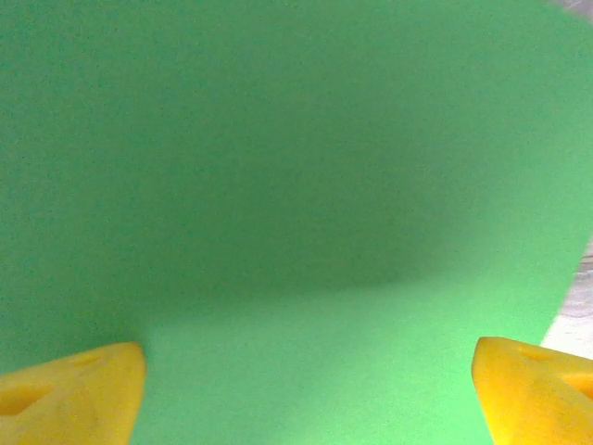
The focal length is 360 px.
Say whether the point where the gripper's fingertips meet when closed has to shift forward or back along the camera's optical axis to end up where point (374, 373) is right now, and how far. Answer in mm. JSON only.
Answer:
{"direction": "forward", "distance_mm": 28}

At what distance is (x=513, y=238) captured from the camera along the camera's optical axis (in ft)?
0.391

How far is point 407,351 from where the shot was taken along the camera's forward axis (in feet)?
0.398

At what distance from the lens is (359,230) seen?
105 mm

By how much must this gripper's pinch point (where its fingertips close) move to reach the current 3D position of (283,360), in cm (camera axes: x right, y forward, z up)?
(-0.7, 1.8, -0.7)

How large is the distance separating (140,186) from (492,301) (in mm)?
116

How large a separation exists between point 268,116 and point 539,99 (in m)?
0.082

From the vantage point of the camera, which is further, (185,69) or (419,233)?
(419,233)

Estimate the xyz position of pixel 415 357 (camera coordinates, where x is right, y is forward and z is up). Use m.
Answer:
(0.039, 0.123, -0.046)

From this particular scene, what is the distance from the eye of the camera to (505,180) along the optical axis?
4.44 inches

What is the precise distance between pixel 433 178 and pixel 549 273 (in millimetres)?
61

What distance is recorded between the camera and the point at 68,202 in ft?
0.278

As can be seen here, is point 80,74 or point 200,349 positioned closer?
point 80,74

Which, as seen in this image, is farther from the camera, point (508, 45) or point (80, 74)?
point (508, 45)

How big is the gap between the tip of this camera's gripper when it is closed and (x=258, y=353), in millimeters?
21

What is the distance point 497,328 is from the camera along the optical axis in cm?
12.7

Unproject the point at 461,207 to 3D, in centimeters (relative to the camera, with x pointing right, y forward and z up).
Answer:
(4.9, 11.1, 0.5)

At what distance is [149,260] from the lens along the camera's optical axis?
0.093 m

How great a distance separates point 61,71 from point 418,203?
0.313 ft

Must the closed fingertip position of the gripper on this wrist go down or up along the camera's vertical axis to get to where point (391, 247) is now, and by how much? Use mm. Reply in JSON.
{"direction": "up", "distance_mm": 28}

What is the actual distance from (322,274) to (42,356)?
0.076 metres

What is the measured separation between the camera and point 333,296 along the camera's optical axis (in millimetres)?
109

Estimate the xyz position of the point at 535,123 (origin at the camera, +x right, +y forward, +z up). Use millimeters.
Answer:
(71, 110, 30)

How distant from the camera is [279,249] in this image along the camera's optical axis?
0.101 meters
